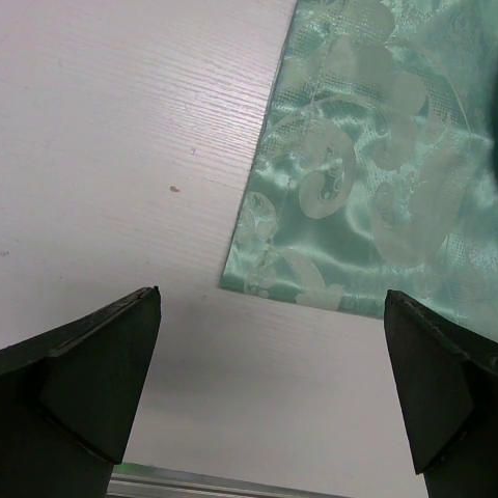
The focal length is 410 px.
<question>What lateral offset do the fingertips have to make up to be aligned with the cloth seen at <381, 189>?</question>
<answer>right by 7.7 cm</answer>
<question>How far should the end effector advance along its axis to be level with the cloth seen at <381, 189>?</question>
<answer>14.9 cm</answer>
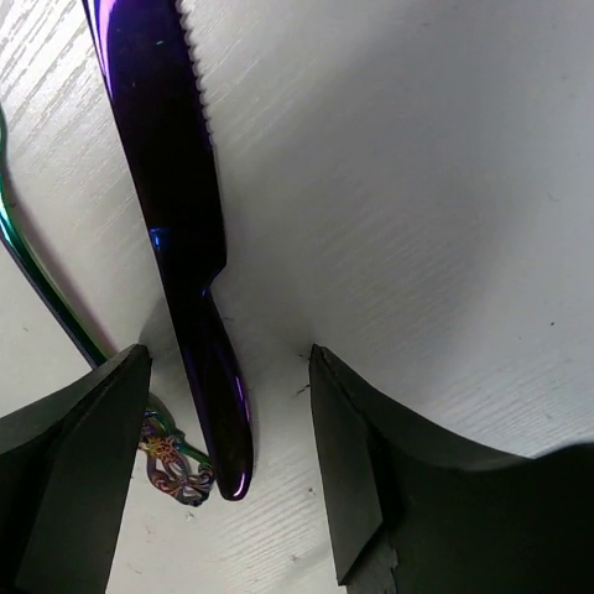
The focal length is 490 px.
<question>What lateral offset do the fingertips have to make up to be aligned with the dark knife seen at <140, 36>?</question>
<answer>left by 1.6 cm</answer>
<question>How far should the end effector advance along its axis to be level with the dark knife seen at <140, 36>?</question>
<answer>2.4 cm</answer>
